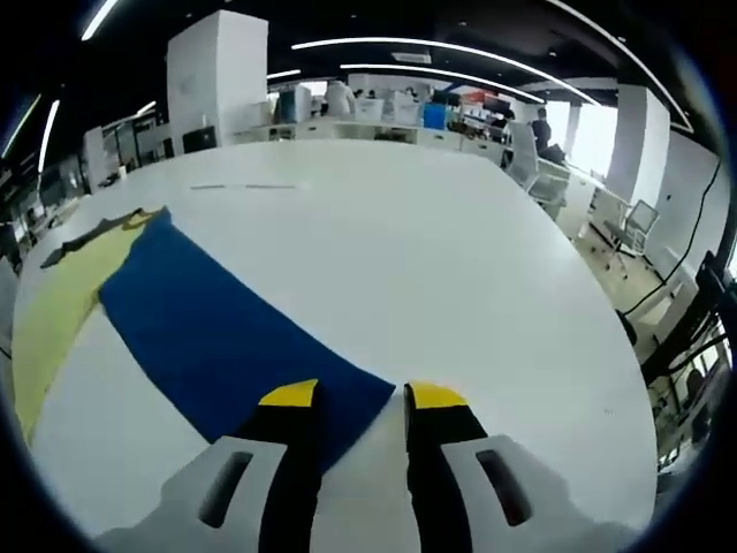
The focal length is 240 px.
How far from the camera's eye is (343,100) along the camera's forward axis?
348.4 centimetres

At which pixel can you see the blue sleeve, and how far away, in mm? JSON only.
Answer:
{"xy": [219, 334], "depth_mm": 138}

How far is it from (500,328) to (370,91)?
7.378 meters

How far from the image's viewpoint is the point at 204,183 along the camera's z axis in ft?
1.412

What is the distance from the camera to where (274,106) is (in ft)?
6.612

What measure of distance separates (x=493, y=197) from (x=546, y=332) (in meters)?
0.304

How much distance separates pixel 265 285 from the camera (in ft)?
0.588

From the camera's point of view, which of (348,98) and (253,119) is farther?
(348,98)

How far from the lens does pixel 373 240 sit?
234 mm

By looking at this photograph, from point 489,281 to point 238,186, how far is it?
430 mm

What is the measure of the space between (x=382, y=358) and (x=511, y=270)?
0.518 ft

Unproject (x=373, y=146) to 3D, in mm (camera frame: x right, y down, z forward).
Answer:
(30, -411, 687)

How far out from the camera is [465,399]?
0.363ft

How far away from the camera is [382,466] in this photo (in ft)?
0.279

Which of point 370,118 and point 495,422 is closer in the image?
point 495,422

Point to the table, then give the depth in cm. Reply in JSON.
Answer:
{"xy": [484, 277], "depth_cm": 19.3}

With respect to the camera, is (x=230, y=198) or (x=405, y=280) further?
(x=230, y=198)

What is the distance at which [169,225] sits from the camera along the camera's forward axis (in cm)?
26.3

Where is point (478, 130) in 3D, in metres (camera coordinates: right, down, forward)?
(1.076, -1.388, 1.808)
